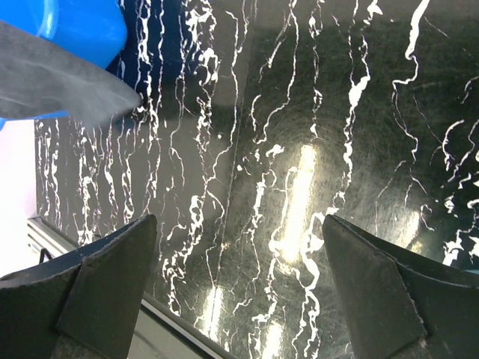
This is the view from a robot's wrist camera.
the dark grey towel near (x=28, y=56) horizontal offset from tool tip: left 235 mm
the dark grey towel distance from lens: 322 mm
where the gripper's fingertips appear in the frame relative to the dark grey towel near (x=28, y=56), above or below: below
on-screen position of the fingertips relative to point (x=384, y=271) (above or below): above
